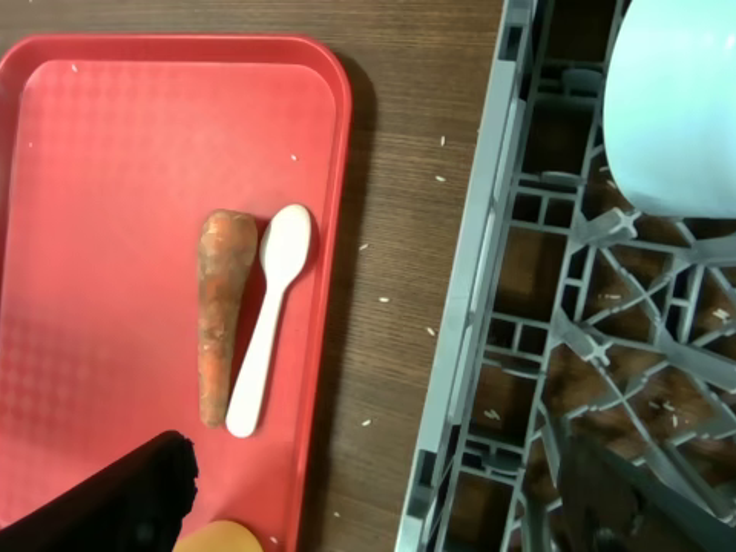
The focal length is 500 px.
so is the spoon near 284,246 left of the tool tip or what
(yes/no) yes
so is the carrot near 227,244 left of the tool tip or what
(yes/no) yes
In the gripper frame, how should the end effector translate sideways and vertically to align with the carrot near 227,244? left: 0.091m, down: 0.038m
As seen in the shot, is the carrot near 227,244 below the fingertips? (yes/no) no
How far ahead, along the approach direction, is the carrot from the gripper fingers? 0.212m
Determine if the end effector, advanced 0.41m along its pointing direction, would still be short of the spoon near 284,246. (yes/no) no
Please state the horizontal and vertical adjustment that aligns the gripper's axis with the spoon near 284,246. left: 0.060m, down: 0.046m
